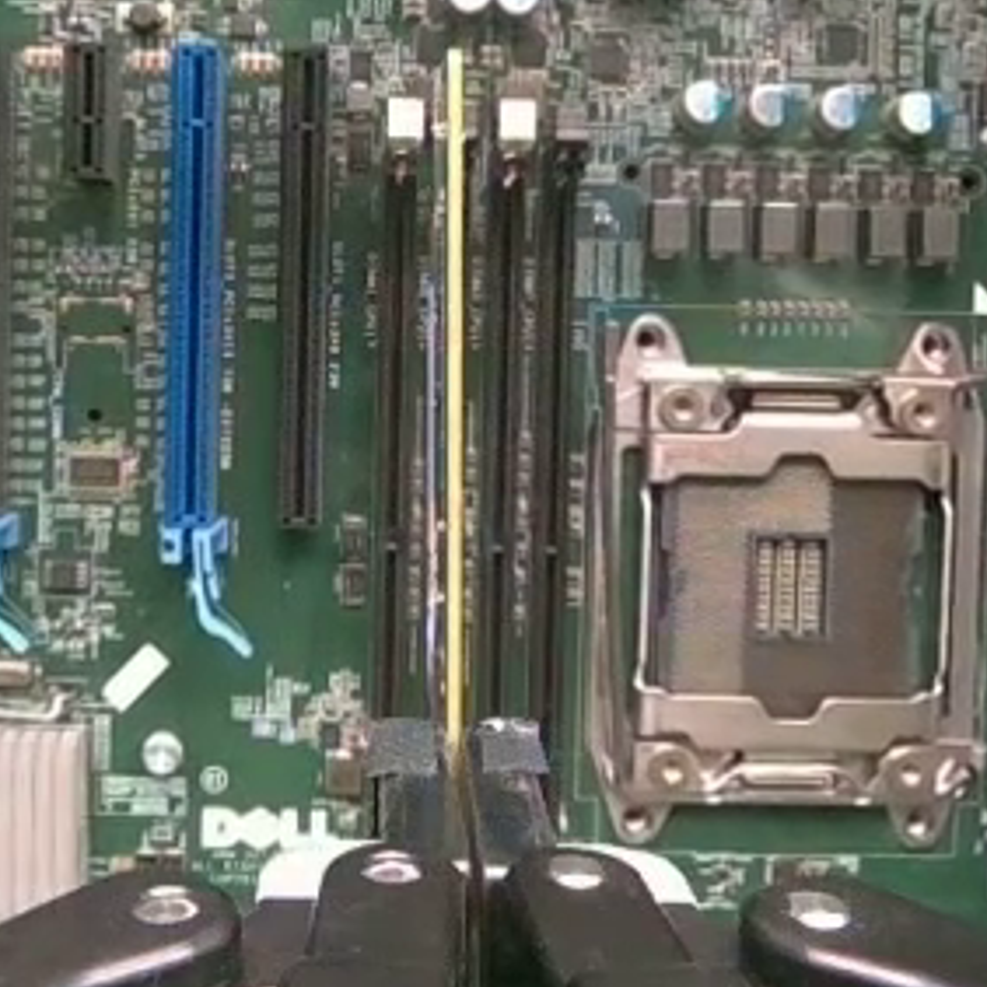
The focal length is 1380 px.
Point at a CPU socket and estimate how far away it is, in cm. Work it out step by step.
Pixel: (785, 579)
Opposite edges: (782, 803), (792, 373)
Span in the image = √((792 - 782)² + (803 - 373)²) = 430 px
Actual span ≈ 8.5 cm
Distance from the camera = focal length × actual span / span in the image = 1380 × 8.5 / 430 = 27.3 cm
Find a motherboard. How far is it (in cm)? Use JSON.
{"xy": [558, 379], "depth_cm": 27.2}
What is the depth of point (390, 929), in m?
0.098
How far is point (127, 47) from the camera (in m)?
0.272
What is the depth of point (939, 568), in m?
0.274
